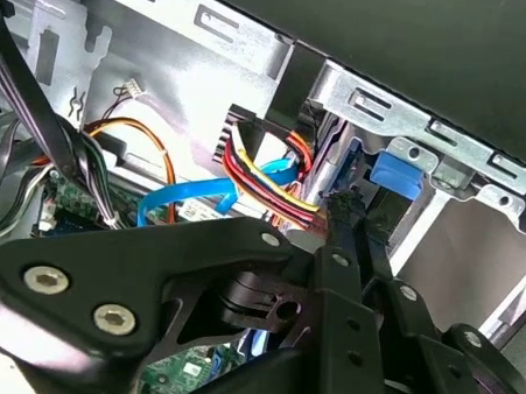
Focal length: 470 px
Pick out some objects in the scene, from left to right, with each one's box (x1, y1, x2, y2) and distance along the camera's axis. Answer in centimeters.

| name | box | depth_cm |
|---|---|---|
| green circuit board | [54, 180, 167, 225] | 31.6 |
| white cable connector | [124, 78, 146, 99] | 28.8 |
| blue plastic latch | [371, 152, 422, 200] | 14.9 |

